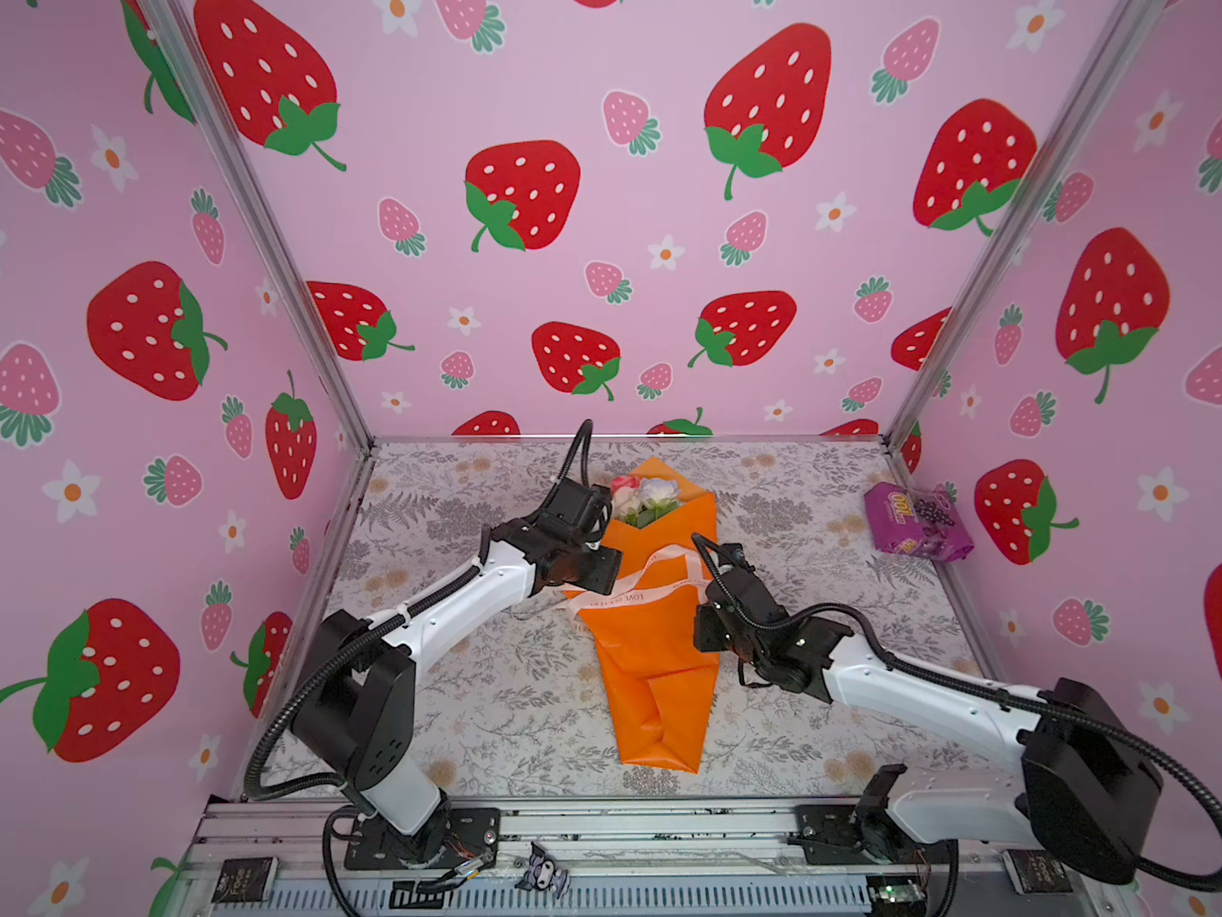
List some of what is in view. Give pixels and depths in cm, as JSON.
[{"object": "white blue fake rose", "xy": [658, 490], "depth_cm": 103.8}, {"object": "purple snack bag", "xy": [927, 525], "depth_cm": 102.5}]
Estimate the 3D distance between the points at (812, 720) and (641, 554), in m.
0.38
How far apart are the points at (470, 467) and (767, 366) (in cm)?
65.4
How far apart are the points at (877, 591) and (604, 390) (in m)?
0.66
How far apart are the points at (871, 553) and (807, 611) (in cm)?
48.9
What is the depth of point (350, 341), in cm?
108.3
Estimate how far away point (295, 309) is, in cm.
98.6
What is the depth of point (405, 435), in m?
1.27
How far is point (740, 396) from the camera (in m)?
1.20
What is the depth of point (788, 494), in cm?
115.1
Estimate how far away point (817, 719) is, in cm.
86.0
